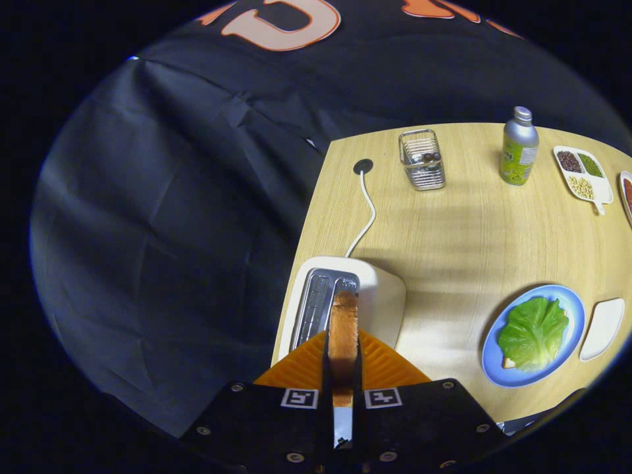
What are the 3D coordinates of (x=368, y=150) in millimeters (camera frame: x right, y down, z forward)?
(138, -279, 545)

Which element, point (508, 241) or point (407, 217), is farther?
point (407, 217)

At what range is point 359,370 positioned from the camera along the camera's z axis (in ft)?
0.28

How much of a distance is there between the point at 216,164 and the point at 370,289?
742 millimetres

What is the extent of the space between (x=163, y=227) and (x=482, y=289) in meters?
0.81

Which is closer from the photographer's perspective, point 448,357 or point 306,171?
point 448,357

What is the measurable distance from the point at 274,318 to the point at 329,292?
0.60 meters

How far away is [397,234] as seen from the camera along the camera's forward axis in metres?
0.40

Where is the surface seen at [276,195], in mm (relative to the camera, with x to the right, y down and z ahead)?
(-163, -193, 862)

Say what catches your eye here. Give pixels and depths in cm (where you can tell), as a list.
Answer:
- leafy greens (533, 332)
- toaster (379, 299): 22.9 cm
- blue plate (495, 368): 18.3 cm

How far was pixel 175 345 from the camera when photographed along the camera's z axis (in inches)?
18.55

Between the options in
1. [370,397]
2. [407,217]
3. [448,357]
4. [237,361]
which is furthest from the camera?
[237,361]

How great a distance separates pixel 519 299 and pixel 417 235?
234 mm

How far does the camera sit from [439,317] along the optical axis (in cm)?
29.5

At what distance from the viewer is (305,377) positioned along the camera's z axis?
0.08 m

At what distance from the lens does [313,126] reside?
78.7cm

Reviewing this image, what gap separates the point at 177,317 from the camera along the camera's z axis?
20.26 inches

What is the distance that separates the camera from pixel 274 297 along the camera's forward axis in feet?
2.61
